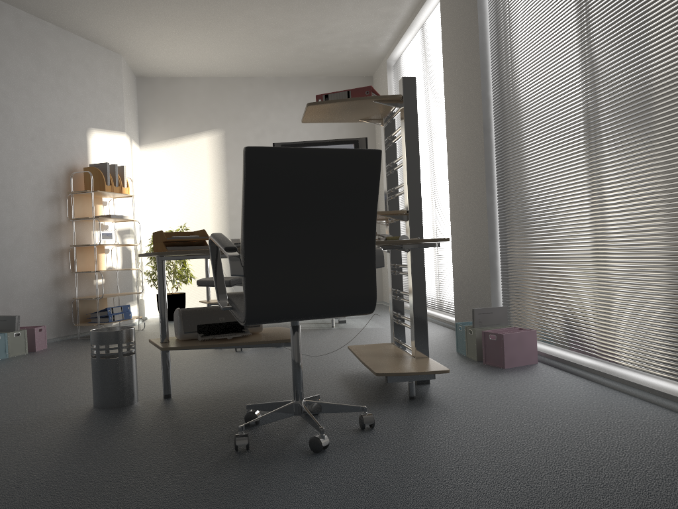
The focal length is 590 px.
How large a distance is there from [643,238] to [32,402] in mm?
3060

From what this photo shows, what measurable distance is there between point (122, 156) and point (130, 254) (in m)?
1.07

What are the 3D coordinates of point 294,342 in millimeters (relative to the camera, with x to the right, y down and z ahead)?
(-172, 338, 2263)

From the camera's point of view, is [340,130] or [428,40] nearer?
[428,40]

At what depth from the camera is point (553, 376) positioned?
3036 mm

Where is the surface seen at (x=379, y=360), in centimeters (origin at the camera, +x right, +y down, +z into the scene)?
(20, 53, 297)

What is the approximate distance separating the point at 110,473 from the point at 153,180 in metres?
5.85

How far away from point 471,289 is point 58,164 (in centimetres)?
399

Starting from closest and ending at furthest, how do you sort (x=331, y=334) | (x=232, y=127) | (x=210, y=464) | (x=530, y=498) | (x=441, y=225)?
(x=530, y=498) → (x=210, y=464) → (x=331, y=334) → (x=441, y=225) → (x=232, y=127)

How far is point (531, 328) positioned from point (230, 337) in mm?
1931

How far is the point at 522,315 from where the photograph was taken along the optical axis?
12.6ft

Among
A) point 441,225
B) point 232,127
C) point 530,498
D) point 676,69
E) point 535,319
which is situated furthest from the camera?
point 232,127

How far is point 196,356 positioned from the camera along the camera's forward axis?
417 centimetres

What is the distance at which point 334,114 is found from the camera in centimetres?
327

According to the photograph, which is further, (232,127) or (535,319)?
(232,127)

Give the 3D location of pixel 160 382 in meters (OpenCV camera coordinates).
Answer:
(-1.01, 0.73, 3.34)

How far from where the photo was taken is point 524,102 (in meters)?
3.66

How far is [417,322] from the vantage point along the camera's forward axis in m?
2.98

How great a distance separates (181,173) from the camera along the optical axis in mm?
7368

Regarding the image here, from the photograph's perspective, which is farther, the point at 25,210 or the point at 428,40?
the point at 428,40

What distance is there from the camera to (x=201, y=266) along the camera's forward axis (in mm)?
7397

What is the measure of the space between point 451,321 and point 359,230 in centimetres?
316

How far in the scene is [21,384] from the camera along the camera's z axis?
349 centimetres
